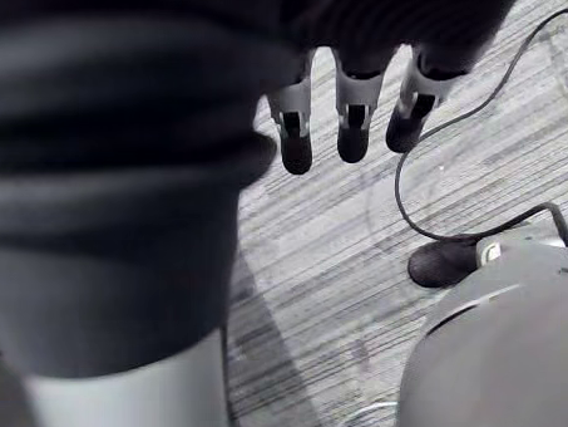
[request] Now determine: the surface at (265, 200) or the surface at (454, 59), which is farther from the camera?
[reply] The surface at (265, 200)
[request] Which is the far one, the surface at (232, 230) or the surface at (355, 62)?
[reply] The surface at (355, 62)
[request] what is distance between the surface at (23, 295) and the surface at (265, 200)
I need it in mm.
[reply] About 632 mm
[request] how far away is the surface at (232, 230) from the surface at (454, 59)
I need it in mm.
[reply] About 80 mm
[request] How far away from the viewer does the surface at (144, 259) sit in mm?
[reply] About 53 mm
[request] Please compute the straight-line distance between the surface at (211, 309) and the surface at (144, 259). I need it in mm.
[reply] About 15 mm
